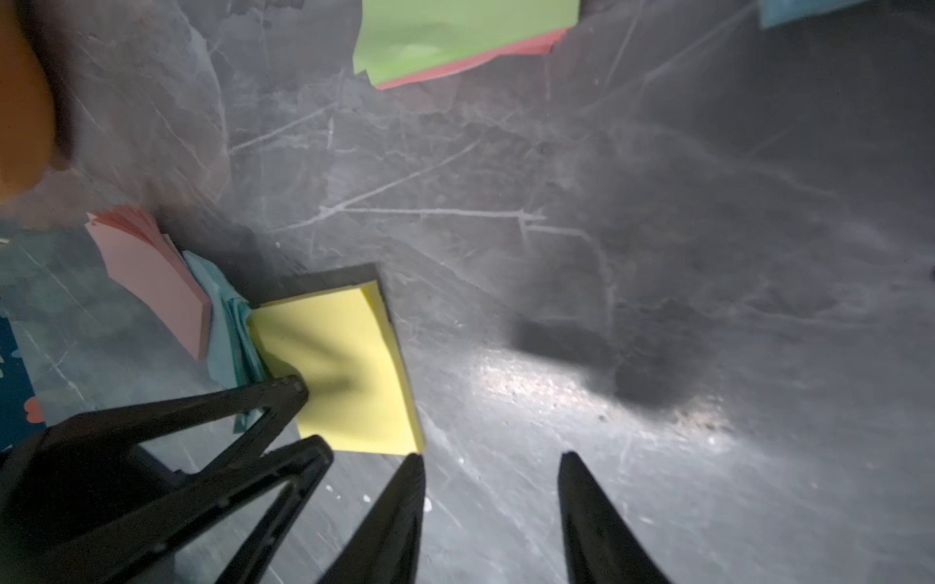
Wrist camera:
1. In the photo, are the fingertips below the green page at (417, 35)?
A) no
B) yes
B)
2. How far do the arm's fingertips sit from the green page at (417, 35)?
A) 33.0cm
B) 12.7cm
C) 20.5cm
B)
